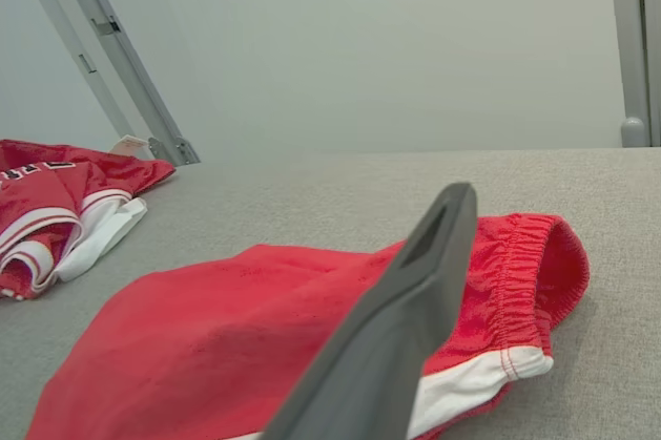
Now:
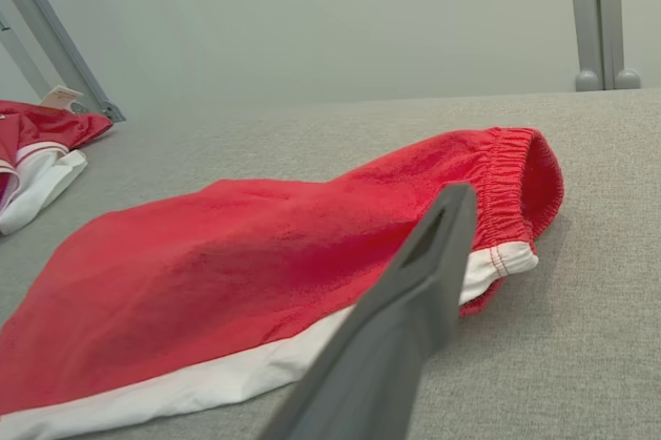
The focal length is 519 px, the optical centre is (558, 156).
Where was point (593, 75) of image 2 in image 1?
[639, 121]
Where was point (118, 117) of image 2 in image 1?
[189, 151]
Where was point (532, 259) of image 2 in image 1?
[546, 363]
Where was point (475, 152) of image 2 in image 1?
[493, 241]
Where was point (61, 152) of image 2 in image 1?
[124, 200]
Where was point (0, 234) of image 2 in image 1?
[60, 281]
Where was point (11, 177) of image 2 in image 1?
[74, 226]
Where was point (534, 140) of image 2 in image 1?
[554, 228]
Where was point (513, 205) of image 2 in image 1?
[527, 305]
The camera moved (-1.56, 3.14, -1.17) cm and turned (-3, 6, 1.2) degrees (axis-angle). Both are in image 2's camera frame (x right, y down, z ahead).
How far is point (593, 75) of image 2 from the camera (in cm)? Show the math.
In image 1: (639, 121)
Lens distortion: small
With the camera's turn undone = (639, 121) rotated by (3, -6, -1.2) degrees = (583, 93)
Parallax in y = 93 − 75 = 18 px
Pixels from centre = 93 − 156 = -63 px
Depth = (focal length × move down − pixels from centre × move ahead) ÷ parallax = (519 × 3.14 − (-63) × (-1.17)) ÷ 18 = (1629.66 − 73.71) ÷ 18 = 1555.95 ÷ 18 = 86.4 cm
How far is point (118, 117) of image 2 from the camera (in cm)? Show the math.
In image 1: (189, 151)
Lens distortion: too large to triangulate
Estimated depth ≈ 105.6 cm
